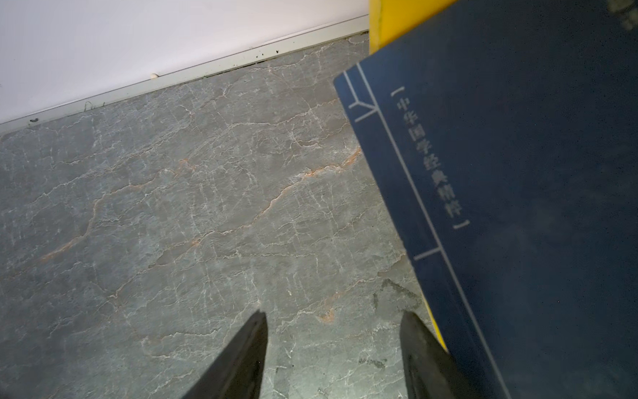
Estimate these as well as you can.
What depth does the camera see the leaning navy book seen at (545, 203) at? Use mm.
65mm.
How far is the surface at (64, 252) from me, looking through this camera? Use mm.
357mm.
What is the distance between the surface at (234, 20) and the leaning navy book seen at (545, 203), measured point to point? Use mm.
354mm.
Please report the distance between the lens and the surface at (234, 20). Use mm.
297mm.
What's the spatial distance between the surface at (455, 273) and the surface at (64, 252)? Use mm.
483mm.
